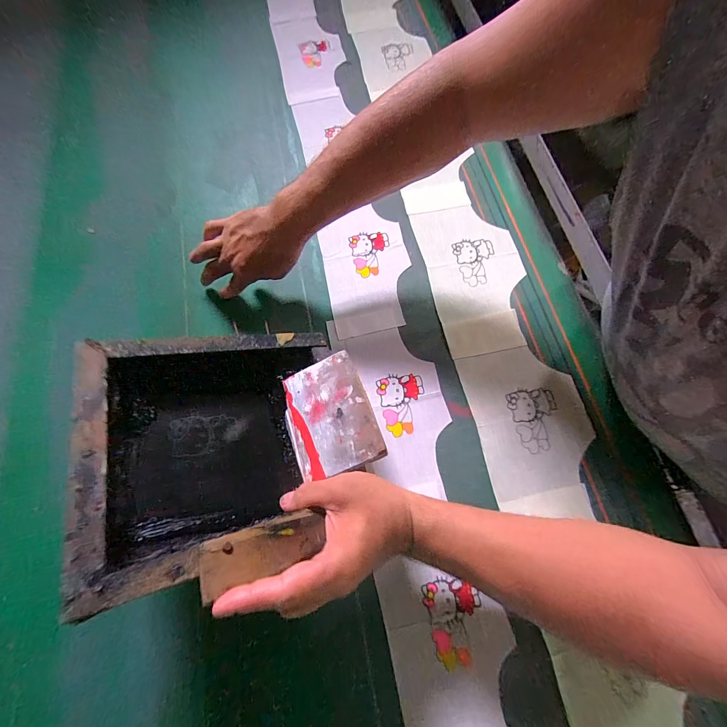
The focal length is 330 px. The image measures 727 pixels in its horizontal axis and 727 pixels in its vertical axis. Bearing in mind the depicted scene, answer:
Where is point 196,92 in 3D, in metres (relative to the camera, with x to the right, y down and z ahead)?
(-0.270, -0.437, 0.531)

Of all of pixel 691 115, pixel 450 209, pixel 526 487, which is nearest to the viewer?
pixel 691 115

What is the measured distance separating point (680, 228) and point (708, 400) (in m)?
0.150

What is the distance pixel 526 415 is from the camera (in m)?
0.447

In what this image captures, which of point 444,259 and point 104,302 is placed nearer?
point 444,259

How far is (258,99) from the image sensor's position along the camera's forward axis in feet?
1.991

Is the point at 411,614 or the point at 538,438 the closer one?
the point at 411,614

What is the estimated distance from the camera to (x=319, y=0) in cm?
75.2

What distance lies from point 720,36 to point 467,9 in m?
1.057

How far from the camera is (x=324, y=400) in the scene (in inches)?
14.43

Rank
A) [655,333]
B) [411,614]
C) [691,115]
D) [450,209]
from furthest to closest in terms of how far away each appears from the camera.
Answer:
[450,209] → [411,614] → [655,333] → [691,115]

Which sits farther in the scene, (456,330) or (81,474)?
(456,330)

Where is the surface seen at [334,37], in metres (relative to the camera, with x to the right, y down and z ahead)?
(-0.065, -0.724, 0.731)

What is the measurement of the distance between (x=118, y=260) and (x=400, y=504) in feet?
2.070

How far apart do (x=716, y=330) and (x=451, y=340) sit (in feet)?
0.899

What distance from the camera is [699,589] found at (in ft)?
0.710

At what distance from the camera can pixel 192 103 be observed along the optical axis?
53.9 cm

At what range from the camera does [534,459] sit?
0.430 meters

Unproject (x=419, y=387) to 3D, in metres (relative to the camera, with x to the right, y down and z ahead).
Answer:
(0.079, 0.034, 0.460)

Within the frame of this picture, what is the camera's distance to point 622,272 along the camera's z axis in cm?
30.6

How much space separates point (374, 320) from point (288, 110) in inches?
19.19

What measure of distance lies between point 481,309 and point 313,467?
1.115ft

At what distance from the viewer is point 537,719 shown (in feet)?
1.148
